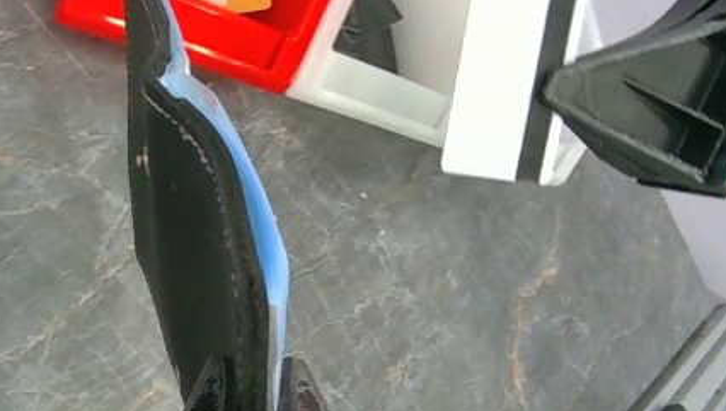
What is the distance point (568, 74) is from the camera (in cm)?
31.0

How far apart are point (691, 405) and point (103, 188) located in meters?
0.51

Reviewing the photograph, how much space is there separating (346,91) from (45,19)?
0.15m

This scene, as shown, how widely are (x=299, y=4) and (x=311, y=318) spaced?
0.15 m

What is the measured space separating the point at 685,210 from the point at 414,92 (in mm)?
423

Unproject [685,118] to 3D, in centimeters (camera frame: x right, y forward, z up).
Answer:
(13.3, 33.1, 3.5)

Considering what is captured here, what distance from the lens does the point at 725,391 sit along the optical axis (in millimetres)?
671

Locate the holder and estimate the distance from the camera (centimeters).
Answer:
[190, 215], 14.0 centimeters

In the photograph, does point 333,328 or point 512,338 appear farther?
point 512,338

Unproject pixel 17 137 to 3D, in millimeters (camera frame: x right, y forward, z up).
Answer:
(-143, 295, 29)

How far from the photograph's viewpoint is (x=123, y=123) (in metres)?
0.33

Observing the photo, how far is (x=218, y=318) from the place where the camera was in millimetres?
130

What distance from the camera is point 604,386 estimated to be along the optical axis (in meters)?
0.54

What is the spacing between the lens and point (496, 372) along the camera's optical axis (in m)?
0.46

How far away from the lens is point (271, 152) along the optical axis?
1.291 ft

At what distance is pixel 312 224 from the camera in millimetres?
395

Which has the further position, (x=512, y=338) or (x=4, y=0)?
(x=512, y=338)

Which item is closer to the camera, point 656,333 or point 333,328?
point 333,328
